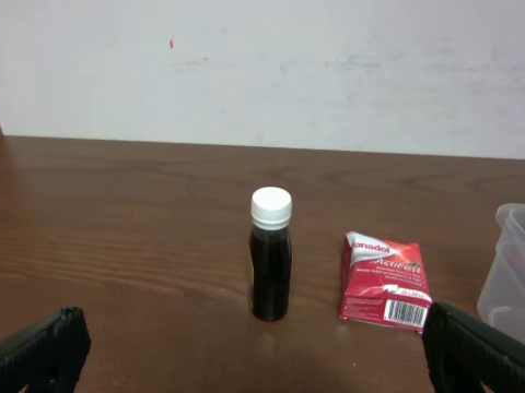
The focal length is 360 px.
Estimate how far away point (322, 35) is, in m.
0.517
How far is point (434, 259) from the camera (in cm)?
36.7
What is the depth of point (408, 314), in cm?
28.6
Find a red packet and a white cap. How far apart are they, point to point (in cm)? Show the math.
Red packet: at (384, 281), depth ≈ 29.0 cm
White cap: at (271, 206), depth ≈ 25.0 cm
Offset across the image ≈ 11.4 cm
Depth offset = 29.0 - 25.0 = 4.0 cm
Straight-line distance = sqrt(offset across the image^2 + depth offset^2) = sqrt(11.4^2 + 4.0^2) = 12.1 cm
